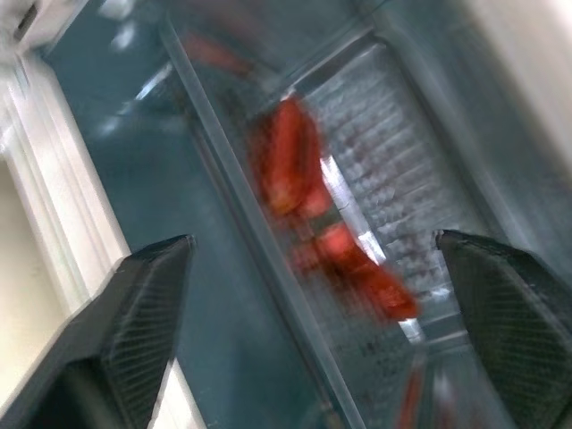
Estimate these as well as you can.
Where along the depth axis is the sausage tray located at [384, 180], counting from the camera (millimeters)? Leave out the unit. 396
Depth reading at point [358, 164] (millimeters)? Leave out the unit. 405
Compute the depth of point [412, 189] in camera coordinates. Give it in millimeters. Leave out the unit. 387
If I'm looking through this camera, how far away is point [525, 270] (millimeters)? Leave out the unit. 70
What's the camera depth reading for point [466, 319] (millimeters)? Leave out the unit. 86
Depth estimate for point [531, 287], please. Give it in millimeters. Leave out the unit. 66
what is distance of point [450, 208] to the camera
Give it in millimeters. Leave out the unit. 374
